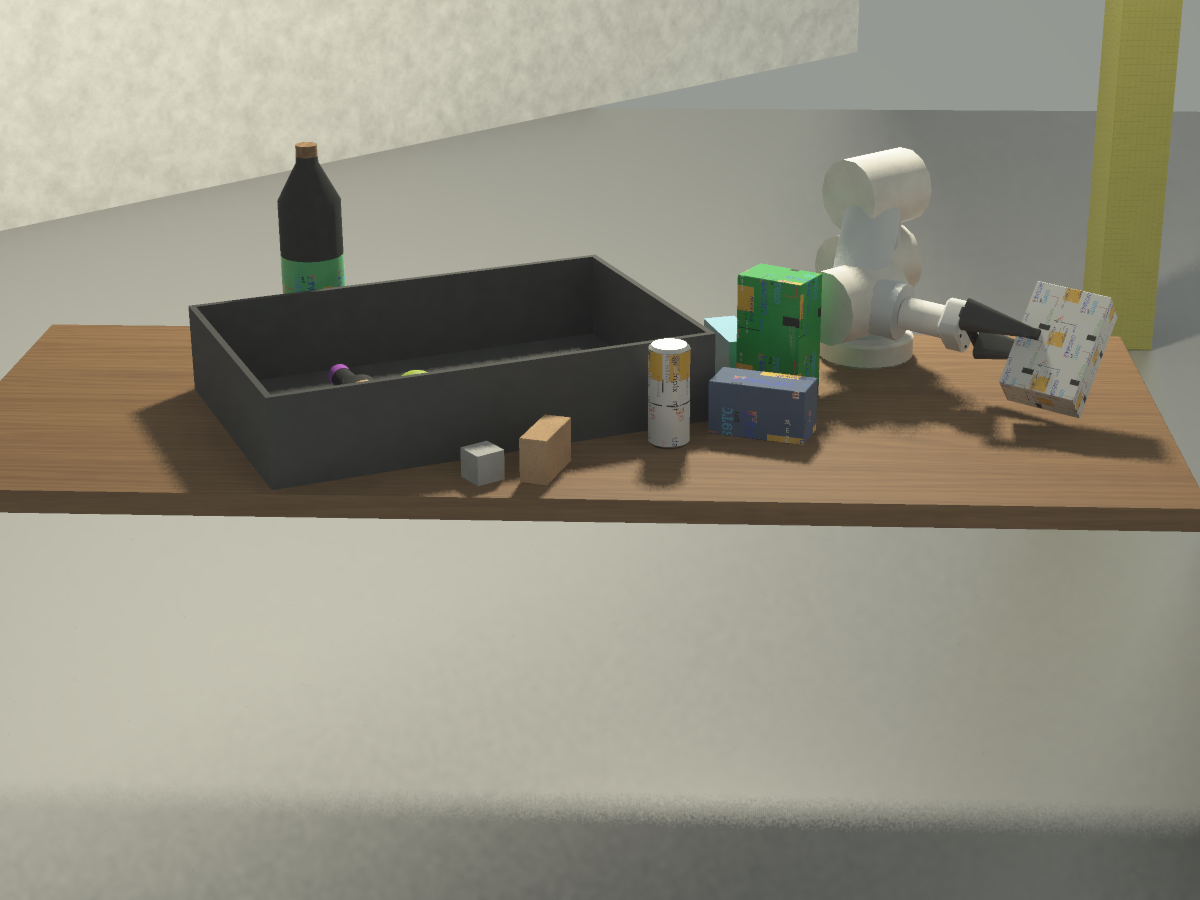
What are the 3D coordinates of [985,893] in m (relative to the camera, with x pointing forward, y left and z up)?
(2.954, -0.519, -0.597)

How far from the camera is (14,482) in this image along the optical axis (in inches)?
106.62

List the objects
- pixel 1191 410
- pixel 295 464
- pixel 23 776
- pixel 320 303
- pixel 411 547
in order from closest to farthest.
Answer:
pixel 295 464 < pixel 320 303 < pixel 23 776 < pixel 411 547 < pixel 1191 410

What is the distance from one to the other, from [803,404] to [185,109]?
3.971 metres

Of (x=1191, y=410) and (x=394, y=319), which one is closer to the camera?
(x=394, y=319)

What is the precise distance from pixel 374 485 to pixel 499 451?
0.159 metres

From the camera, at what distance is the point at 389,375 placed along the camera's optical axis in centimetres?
306.0

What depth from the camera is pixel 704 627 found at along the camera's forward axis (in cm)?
371.6

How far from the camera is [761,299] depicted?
9.566 ft

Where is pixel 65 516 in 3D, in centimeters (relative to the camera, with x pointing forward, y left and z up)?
(418.0, 101.8, -12.7)

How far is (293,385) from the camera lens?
9.922ft

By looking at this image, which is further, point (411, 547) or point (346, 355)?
point (411, 547)

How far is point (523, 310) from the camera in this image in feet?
10.405

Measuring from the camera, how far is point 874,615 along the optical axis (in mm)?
3755

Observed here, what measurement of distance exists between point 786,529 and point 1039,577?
48.4cm

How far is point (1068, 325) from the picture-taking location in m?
2.835

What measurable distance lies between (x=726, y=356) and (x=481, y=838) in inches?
29.93
